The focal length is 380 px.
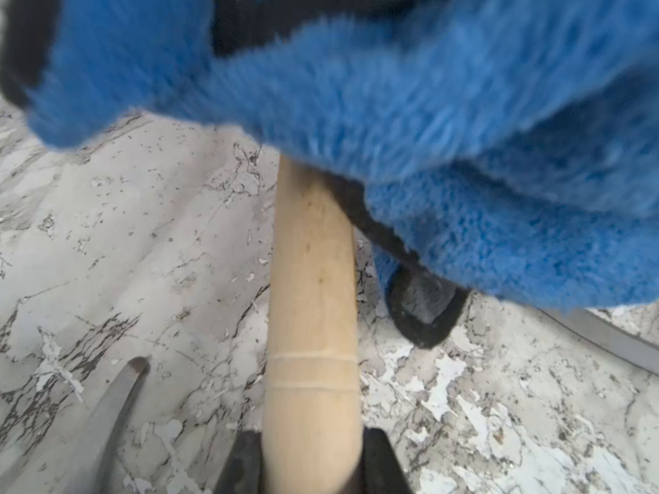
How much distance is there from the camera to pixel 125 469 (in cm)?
14.7

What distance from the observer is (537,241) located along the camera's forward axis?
8.1 cm

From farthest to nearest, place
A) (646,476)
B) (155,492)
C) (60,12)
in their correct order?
(646,476), (155,492), (60,12)

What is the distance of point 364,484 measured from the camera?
0.260 ft

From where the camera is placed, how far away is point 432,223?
8.1 centimetres

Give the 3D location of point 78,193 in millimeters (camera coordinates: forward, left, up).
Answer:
(200, 139, 27)

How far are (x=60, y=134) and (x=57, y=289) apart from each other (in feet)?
0.484

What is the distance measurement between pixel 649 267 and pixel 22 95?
0.119 meters

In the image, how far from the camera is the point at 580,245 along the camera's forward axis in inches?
3.21

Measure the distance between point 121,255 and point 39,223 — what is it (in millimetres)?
50

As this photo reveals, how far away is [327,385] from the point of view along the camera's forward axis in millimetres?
86

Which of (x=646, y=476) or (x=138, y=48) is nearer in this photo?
(x=138, y=48)

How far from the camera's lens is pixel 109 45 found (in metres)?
0.055

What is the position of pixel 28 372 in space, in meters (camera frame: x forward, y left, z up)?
(0.158, 0.131, -0.051)

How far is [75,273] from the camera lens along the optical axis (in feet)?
0.590

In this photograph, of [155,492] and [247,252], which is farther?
[247,252]

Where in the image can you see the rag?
(514,117)

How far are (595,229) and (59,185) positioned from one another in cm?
23.8
